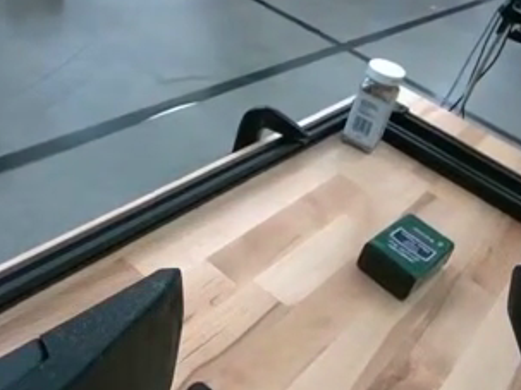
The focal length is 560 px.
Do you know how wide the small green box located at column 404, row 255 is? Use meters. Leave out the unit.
0.059

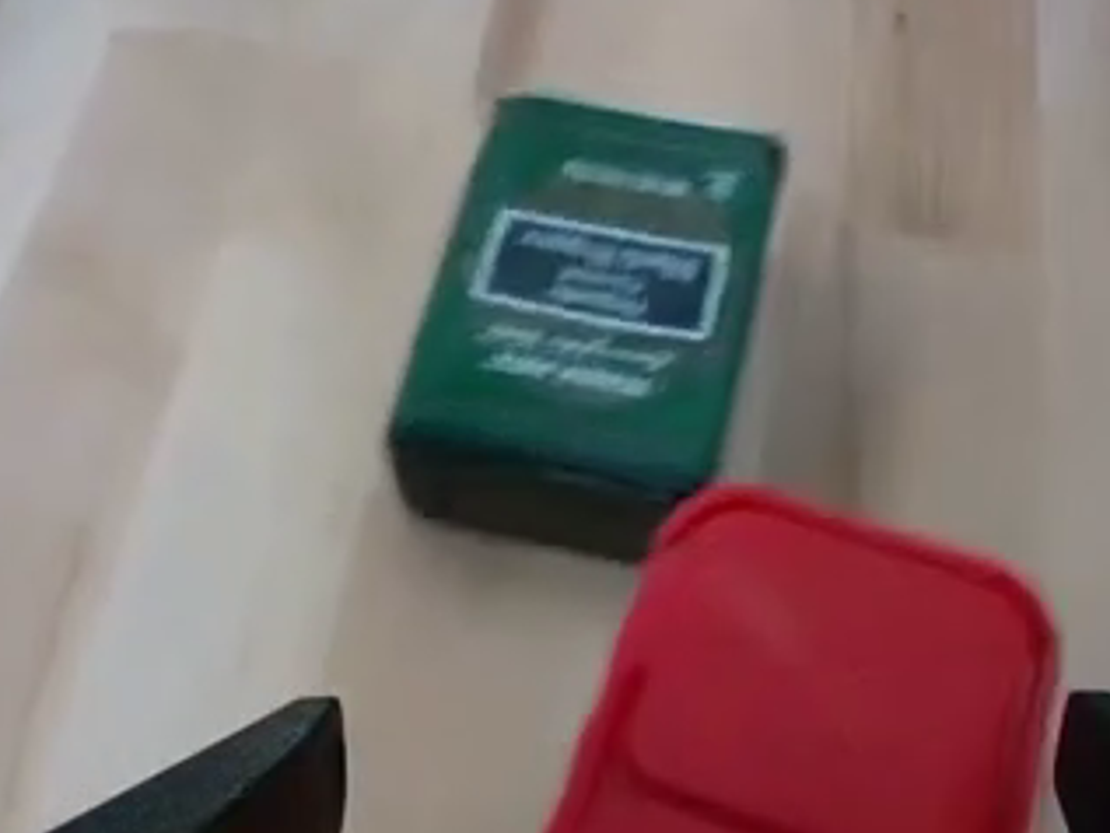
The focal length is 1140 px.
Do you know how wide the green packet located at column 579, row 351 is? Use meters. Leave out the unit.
0.057

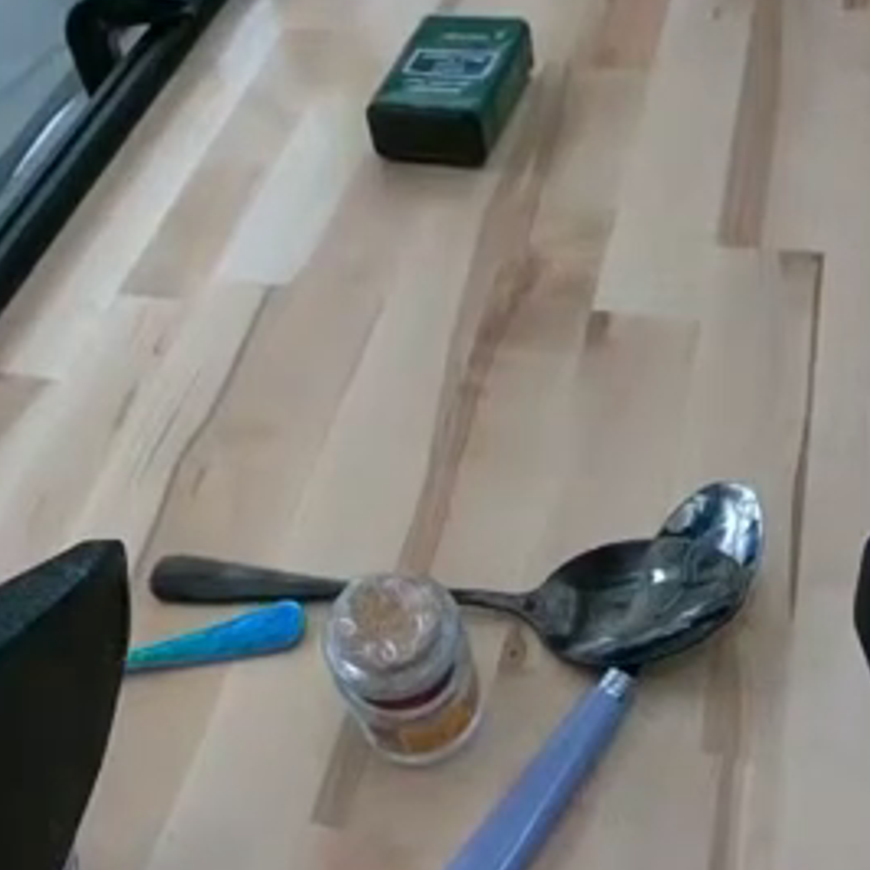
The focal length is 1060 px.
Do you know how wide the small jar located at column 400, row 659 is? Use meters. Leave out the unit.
0.039

